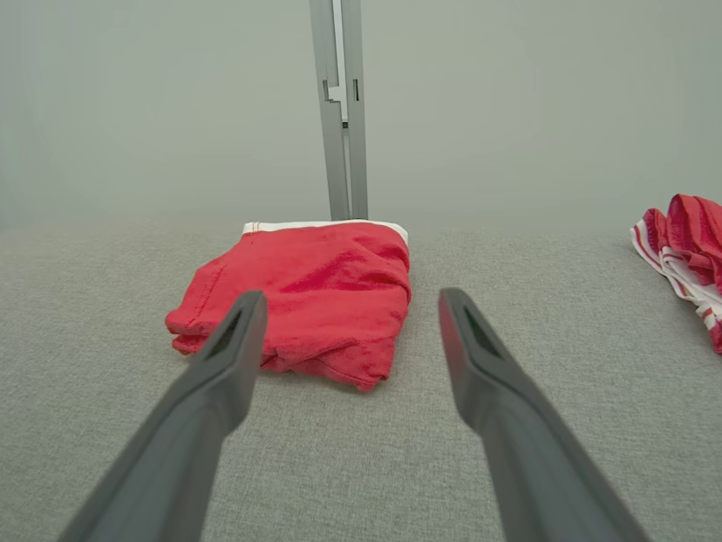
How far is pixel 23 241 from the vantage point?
1.776 ft

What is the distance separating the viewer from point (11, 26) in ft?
2.575

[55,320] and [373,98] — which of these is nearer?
[55,320]

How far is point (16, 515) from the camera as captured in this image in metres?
0.220

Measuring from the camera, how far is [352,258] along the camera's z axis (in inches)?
13.03

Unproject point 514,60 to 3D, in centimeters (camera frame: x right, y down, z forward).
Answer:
(24.1, -32.9, 68.4)

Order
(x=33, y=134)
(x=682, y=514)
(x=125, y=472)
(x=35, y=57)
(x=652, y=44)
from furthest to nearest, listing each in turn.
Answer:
(x=33, y=134) > (x=35, y=57) > (x=652, y=44) > (x=682, y=514) > (x=125, y=472)

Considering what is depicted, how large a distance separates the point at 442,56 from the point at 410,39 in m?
0.058

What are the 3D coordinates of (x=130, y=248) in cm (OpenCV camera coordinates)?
(-26.5, -2.6, 48.1)

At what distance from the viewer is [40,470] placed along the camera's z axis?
0.784 feet

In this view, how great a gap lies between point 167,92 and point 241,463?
2.579ft

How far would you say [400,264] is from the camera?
1.133 feet

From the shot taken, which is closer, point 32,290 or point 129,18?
point 32,290

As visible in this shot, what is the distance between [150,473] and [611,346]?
314 mm

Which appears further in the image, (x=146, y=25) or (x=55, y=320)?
(x=146, y=25)

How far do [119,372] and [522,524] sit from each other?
308 millimetres

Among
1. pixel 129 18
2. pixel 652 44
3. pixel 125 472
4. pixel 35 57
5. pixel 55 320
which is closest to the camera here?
pixel 125 472

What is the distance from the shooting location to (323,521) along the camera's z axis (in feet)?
0.690

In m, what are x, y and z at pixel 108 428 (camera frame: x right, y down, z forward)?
(-0.157, 0.099, 0.259)

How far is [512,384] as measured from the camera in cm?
8.0

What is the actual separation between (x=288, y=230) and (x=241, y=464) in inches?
8.12

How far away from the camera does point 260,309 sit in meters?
0.103

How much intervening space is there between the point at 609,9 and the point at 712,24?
14.4cm
